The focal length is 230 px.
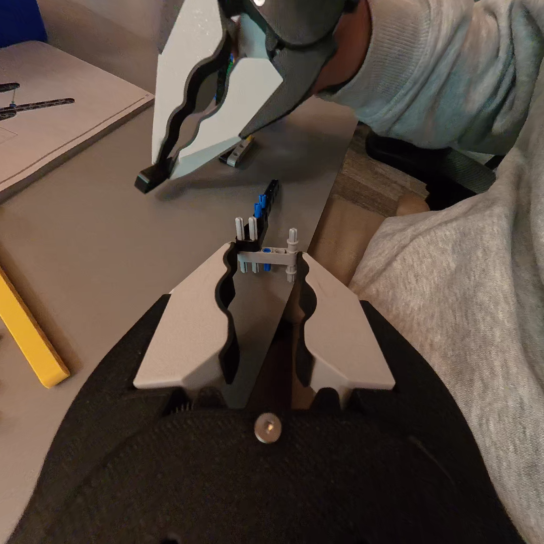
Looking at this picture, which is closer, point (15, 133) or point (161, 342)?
point (161, 342)

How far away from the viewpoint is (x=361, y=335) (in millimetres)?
78

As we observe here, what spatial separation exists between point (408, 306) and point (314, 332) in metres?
0.096

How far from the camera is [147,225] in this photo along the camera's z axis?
16.2 cm

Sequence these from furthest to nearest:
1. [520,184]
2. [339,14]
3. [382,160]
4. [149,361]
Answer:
[382,160] > [520,184] > [339,14] > [149,361]

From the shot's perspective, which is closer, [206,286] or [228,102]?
[206,286]

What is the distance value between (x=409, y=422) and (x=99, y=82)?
34.2 centimetres

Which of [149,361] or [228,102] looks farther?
[228,102]

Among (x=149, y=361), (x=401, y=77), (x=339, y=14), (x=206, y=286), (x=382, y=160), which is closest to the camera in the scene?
(x=149, y=361)

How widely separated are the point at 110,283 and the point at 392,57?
10.56 inches

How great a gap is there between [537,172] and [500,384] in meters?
0.110

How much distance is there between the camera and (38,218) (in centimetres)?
14.3

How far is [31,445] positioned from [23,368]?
0.034 metres

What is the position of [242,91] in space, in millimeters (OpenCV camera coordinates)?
(-18, -110, 139)

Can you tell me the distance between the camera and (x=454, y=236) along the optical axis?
0.144 meters

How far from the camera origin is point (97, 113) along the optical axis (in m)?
0.200

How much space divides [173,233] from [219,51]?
0.366 feet

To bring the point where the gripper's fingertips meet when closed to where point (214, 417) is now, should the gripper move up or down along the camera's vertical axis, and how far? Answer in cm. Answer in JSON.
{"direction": "down", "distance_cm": 4.7}

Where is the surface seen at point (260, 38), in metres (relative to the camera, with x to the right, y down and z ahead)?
(-0.007, -0.142, 0.139)

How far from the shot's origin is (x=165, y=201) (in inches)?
6.97

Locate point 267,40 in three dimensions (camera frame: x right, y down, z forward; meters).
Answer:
(-0.002, -0.130, 0.128)

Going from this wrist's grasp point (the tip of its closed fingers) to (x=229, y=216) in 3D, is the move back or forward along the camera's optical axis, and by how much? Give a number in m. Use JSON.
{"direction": "forward", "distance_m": 0.035}

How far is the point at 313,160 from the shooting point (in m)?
0.262

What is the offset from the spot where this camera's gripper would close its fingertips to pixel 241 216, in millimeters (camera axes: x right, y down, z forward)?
(-26, -32, 39)

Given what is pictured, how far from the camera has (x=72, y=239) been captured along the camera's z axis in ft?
0.469

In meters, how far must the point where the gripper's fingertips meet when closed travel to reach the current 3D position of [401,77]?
0.195

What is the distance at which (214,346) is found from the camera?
2.86 inches
